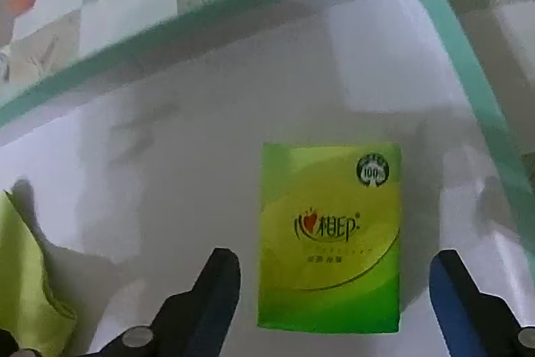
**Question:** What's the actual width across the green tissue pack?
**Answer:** About 4.5 cm

